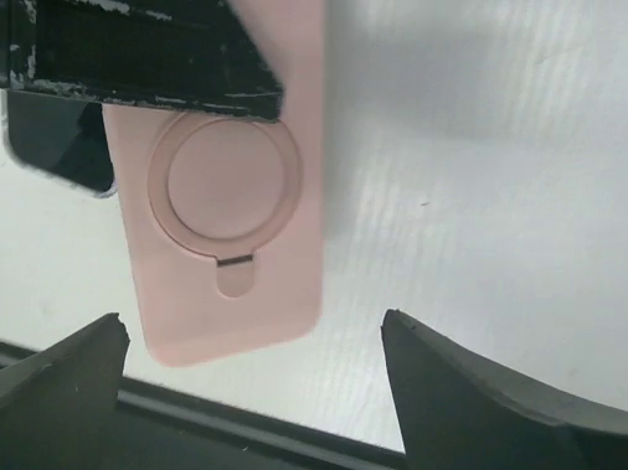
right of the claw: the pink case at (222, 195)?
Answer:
no
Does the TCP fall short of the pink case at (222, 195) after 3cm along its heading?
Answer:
yes
